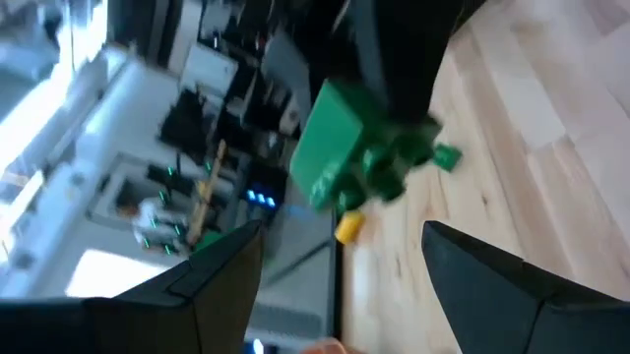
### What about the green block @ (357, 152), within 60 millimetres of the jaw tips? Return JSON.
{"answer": true}

